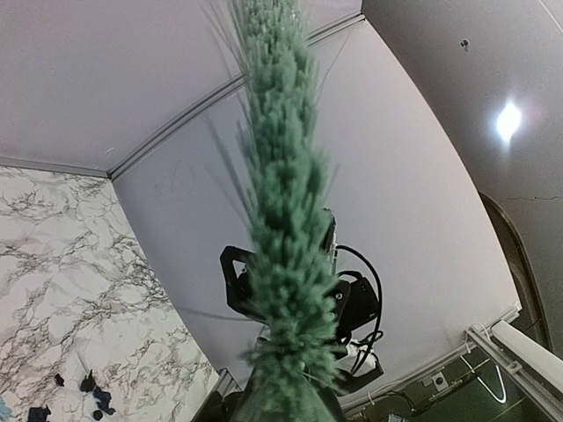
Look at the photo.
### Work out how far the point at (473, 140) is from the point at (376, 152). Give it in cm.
Best guess: 190 centimeters.

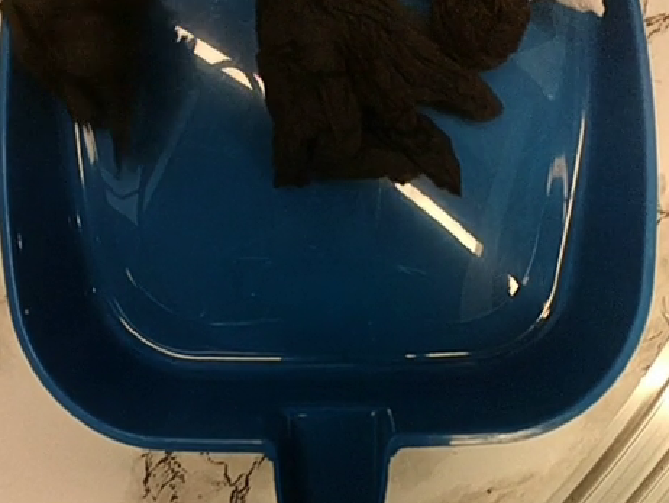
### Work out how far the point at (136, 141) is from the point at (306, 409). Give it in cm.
Best guess: 6 centimeters.

